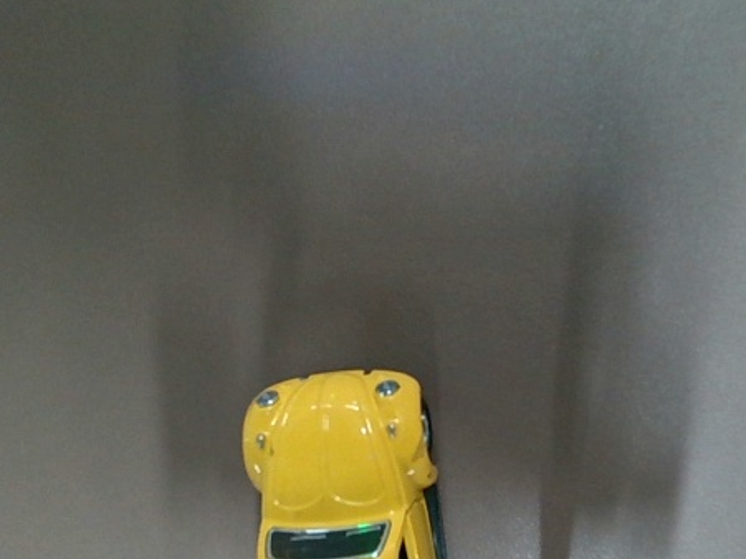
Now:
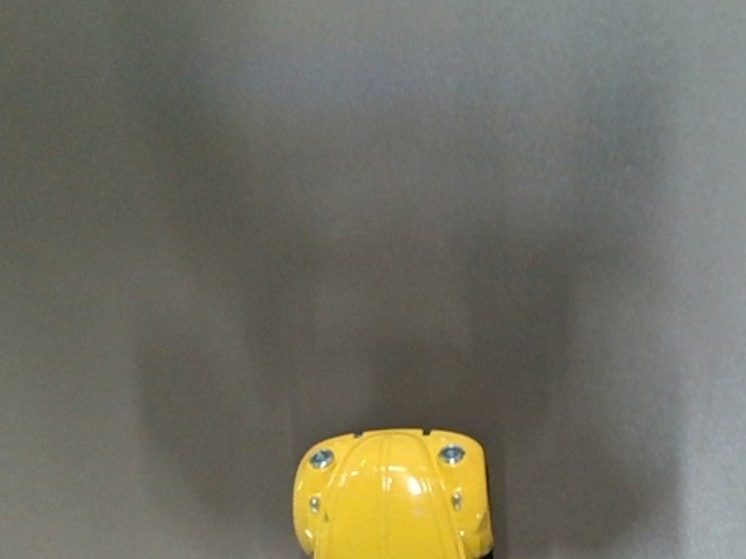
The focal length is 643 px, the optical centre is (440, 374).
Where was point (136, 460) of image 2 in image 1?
[77, 445]
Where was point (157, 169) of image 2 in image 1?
[130, 176]
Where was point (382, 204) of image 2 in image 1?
[338, 243]
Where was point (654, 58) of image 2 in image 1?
[602, 150]
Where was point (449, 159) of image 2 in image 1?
[404, 212]
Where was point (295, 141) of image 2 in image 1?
[264, 171]
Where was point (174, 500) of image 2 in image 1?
[109, 487]
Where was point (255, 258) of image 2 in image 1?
[213, 275]
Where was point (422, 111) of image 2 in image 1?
[386, 163]
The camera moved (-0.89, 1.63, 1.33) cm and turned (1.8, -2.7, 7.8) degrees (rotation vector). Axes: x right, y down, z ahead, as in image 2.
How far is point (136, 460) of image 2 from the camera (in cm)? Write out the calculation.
In image 1: (77, 445)
Lens distortion: small
With the camera's turn undone = (77, 445) rotated by (-1.8, 2.7, -7.8) degrees = (128, 509)
Shift in y = 509 - 460 = 49 px
Pixels from centre = 509 - 374 = 135 px
Depth = (focal length · move down - pixels from centre · move ahead) / shift = (643 · 1.63 - 135 · 1.33) / 49 = (1048.09 - 179.55) / 49 = 868.54 / 49 = 17.7 cm
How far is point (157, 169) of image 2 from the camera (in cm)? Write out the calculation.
In image 1: (130, 176)
Lens distortion: small
With the camera's turn undone = (130, 176) rotated by (-1.8, 2.7, -7.8) degrees = (147, 242)
Shift in y = 242 - 169 = 73 px
Pixels from centre = 242 - 374 = -132 px
Depth = (focal length · move down - pixels from centre · move ahead) / shift = (643 · 1.63 - (-132) · 1.33) / 73 = (1048.09 - (-175.56)) / 73 = 1223.65 / 73 = 16.8 cm
